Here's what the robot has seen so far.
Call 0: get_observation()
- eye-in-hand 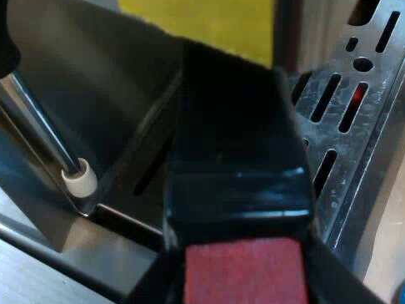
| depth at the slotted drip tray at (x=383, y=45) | 12 in |
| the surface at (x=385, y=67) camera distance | 11 in |
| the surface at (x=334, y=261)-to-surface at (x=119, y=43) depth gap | 6 in |
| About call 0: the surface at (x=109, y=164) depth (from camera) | 10 in |
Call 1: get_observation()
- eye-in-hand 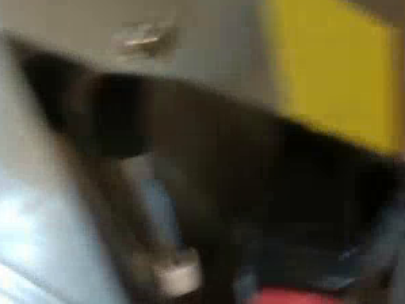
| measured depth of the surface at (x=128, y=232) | 12 in |
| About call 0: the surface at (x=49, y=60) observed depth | 8 in |
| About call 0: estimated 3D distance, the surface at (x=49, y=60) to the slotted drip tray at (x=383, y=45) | 8 in |
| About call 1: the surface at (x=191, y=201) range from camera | 13 in |
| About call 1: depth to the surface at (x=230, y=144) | 13 in |
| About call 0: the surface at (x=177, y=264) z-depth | 3 in |
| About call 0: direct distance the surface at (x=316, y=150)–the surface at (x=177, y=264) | 7 in |
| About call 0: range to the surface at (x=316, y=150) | 10 in |
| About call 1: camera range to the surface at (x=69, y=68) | 9 in |
